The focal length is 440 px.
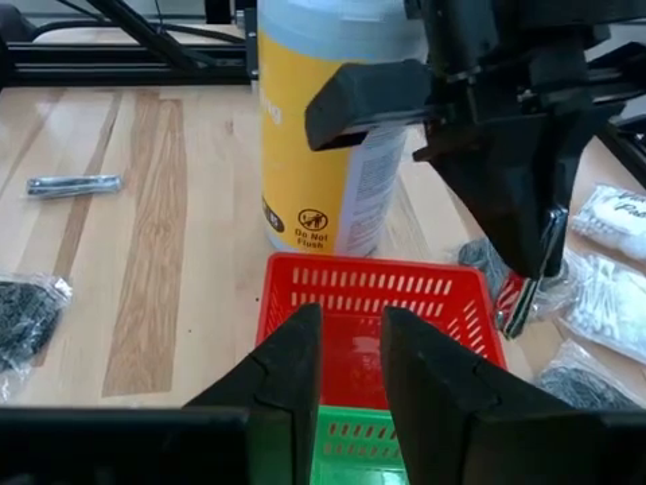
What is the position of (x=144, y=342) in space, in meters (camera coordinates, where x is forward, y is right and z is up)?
(0.317, -0.132, -0.074)

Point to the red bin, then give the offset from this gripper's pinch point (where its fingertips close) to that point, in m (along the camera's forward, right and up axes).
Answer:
[370, 291], offset (0.219, 0.028, -0.018)

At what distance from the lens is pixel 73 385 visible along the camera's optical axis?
11.44 inches

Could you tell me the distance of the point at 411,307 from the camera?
0.339 m

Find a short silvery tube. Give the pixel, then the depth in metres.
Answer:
[74, 186], 0.406 metres

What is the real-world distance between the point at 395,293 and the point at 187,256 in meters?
0.178

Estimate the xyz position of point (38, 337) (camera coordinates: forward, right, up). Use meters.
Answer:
(0.309, -0.207, -0.069)

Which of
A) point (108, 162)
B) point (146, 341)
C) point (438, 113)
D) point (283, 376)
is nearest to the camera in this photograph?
point (283, 376)

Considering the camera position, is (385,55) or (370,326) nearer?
(385,55)

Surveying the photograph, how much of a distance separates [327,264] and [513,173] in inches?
6.06

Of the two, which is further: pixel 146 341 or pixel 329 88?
pixel 146 341

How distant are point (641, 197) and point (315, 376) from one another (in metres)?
0.483

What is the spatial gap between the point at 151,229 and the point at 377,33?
0.861 feet

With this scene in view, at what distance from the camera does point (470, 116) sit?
0.174m

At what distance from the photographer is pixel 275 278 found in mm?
309

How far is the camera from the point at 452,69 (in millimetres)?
185

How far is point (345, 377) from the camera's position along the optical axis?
31.1cm

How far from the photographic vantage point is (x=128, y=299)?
339mm

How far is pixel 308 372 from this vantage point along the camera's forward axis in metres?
0.073
